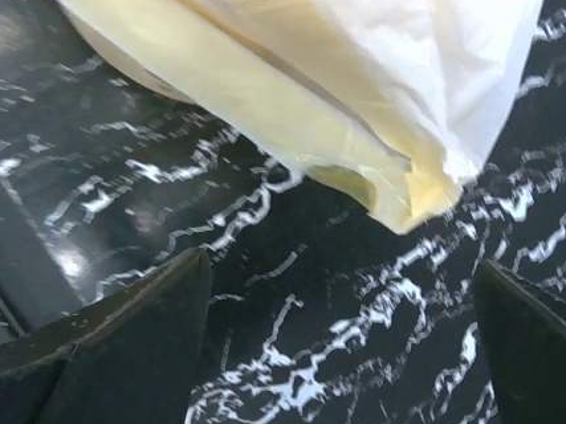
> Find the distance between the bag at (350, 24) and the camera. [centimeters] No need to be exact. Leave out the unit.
14
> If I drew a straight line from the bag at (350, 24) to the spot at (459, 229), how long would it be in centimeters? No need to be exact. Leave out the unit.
34
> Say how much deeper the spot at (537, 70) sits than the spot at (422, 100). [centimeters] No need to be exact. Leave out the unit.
31
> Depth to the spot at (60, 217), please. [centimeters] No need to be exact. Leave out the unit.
35
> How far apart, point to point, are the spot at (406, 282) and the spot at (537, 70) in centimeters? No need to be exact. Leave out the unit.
24
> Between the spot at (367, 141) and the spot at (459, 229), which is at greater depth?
spot at (459, 229)
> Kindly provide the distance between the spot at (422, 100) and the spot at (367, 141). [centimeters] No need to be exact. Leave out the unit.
4
